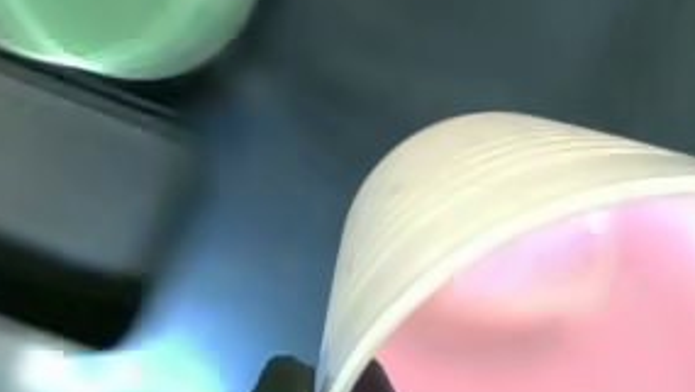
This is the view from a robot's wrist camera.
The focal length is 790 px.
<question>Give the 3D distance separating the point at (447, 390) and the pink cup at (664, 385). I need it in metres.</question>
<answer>Around 0.04 metres</answer>
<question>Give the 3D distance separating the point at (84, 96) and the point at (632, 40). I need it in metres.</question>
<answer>Around 0.24 metres</answer>
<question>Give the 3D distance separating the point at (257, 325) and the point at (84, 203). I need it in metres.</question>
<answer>Around 0.09 metres</answer>
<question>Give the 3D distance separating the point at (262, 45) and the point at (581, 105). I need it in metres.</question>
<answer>Around 0.14 metres</answer>
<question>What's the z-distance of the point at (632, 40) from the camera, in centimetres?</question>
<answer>Around 36 centimetres</answer>
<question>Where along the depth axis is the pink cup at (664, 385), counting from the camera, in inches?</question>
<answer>Around 6 inches</answer>
